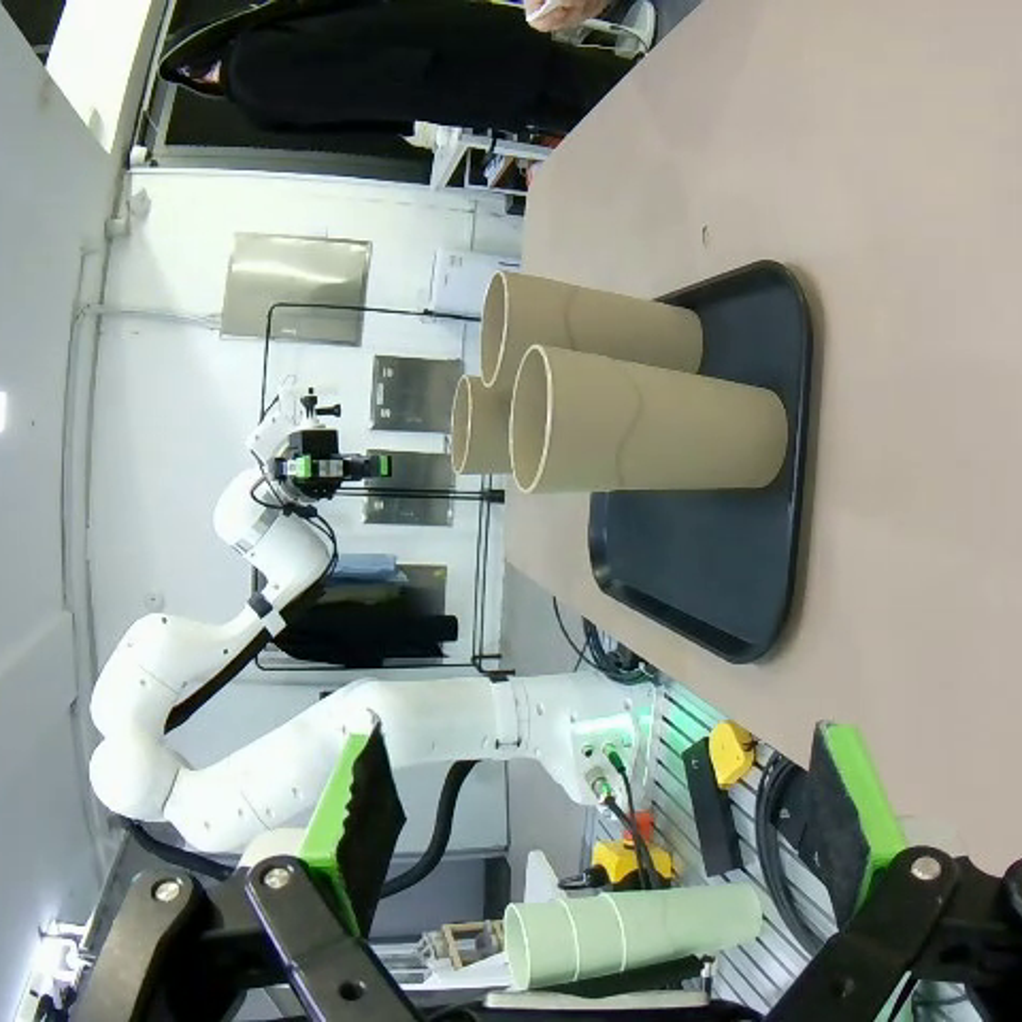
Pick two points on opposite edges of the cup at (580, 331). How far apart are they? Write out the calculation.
Actual span: about 16.6 cm
Endpoints: (482, 331), (701, 331)
Span in the image = 701 - 482 = 219 px
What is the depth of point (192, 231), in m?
3.688
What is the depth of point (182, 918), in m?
0.082
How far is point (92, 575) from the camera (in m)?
3.676
